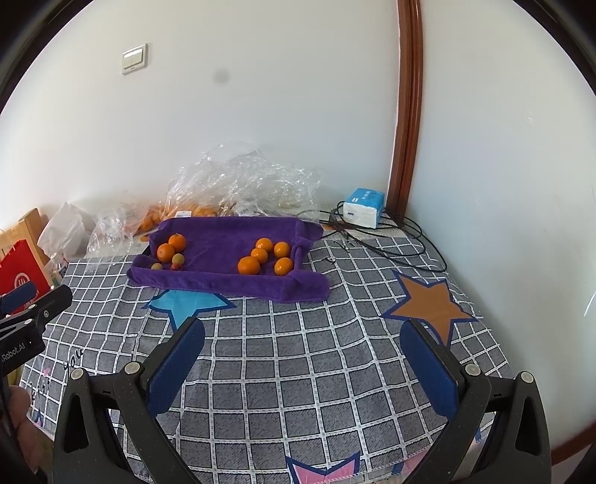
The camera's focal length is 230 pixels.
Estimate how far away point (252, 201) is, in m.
0.555
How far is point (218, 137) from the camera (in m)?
0.540
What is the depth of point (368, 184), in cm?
68.2
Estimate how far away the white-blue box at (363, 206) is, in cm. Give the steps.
Real size: about 10.0 cm
Opposite edges: (344, 201), (382, 212)
Size in the image = sqrt((382 - 344)^2 + (212 - 201)^2) = 40 px
Distance = focal length * real size / size in the image = 230 * 10.0 / 40 = 57.5 cm
